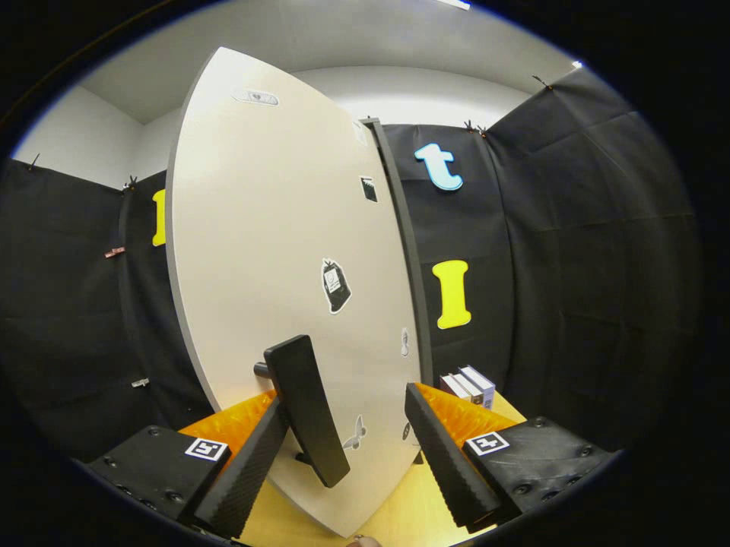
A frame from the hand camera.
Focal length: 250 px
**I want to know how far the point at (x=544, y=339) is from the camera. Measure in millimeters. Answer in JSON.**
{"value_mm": 793}

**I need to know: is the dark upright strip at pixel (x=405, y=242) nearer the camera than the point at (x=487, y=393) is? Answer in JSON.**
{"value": true}

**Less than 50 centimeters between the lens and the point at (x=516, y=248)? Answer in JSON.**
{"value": false}

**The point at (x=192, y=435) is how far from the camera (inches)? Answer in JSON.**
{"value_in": 2.5}

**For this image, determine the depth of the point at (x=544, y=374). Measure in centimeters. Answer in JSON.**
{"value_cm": 76.4}

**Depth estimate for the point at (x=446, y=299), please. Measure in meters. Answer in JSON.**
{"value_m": 0.942}

